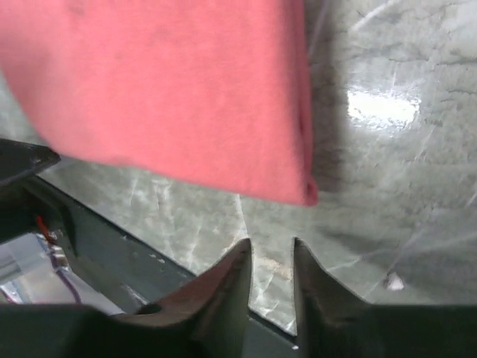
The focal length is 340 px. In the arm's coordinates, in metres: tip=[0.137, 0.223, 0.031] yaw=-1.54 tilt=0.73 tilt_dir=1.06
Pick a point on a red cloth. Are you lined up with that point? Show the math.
Red cloth: at (183, 90)
Spot straight below the gripper: (303, 223)
Offset right in the image ≈ -0.054 m
Offset up in the image ≈ 0.060 m
Image right, in the arm's axes = (cos(yaw), sin(yaw)) = (cos(-1.54), sin(-1.54)) = (0.031, -1.000)
Image up, in the arm's axes = (-sin(yaw), cos(yaw)) = (1.000, 0.031)
Move = offset right * image right + offset up * image up = -0.054 * (0.031, -1.000) + 0.060 * (1.000, 0.031) = (0.058, 0.056) m
Goal = tip + move = (0.137, 0.223) + (0.058, 0.056) = (0.195, 0.279) m
Distance to move = sqrt(0.058^2 + 0.056^2) = 0.081 m
Lined up (within 0.02 m)? 0.081 >= 0.02, so no
